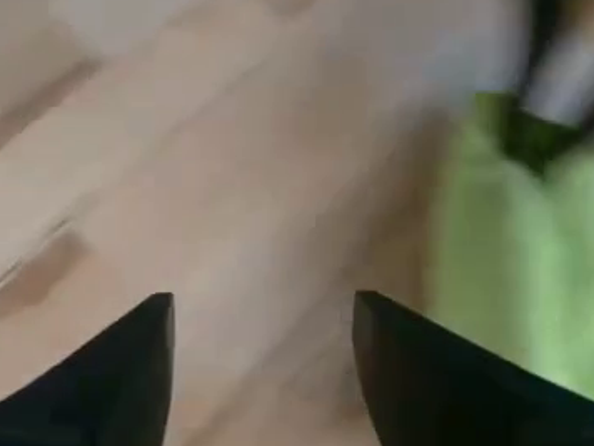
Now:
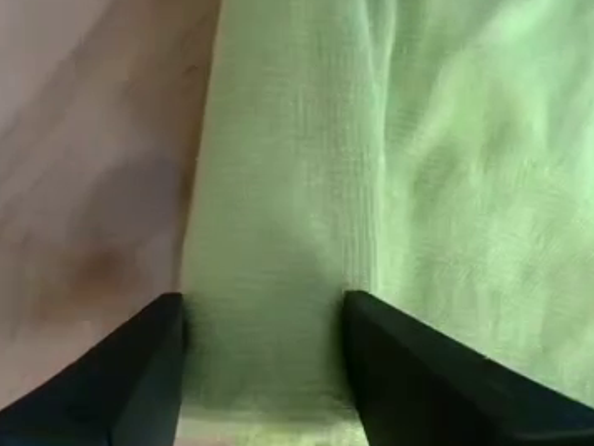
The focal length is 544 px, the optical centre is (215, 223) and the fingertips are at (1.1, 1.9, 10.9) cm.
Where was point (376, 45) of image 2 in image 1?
[553, 283]
